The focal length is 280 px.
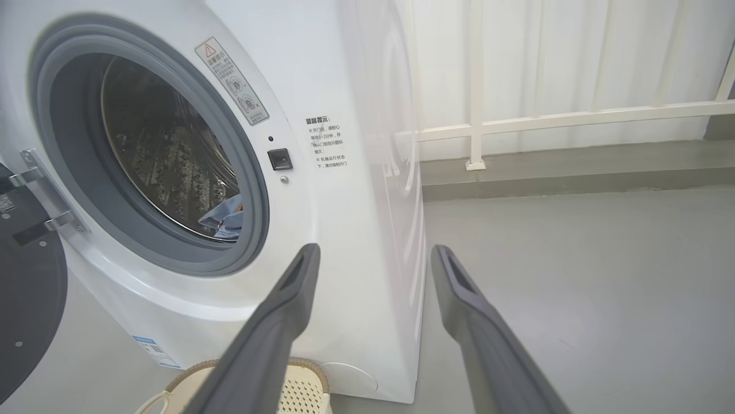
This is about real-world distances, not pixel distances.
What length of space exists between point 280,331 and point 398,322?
0.31 metres

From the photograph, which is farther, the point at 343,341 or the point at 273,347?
the point at 343,341

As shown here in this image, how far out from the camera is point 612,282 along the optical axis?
600 mm

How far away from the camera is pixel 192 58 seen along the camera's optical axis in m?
0.25

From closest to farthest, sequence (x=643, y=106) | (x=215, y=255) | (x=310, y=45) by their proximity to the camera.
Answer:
(x=310, y=45) → (x=215, y=255) → (x=643, y=106)

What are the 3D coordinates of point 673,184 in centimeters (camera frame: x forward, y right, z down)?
(82.6, 97.7, -7.5)

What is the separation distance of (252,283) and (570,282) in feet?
2.22

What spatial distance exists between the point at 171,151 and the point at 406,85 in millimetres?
507

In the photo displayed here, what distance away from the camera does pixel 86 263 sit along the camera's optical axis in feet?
1.46

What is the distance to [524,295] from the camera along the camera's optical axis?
0.62 m

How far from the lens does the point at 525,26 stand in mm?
819

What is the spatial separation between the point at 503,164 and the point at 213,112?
1012 mm

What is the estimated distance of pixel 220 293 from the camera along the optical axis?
0.43 m

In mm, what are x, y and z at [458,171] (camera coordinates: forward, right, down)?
(1041, 354, -136)

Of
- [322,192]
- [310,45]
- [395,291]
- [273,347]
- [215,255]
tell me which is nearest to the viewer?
[273,347]

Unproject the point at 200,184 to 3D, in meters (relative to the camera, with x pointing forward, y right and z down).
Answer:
(0.619, -0.363, -0.053)

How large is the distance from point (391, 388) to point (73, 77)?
1.952 feet

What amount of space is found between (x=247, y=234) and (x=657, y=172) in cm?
117.2

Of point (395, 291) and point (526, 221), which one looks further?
point (526, 221)

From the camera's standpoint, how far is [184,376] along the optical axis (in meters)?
0.45

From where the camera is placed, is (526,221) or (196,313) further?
(526,221)

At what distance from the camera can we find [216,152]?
653 millimetres

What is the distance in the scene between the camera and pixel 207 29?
23.2cm
